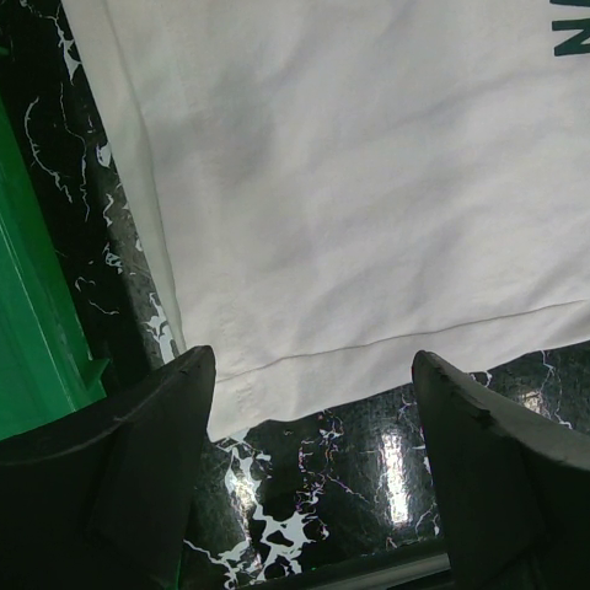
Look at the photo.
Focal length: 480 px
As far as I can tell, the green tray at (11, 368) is 21.7cm from the camera.
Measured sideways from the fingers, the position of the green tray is 13.9cm to the left.
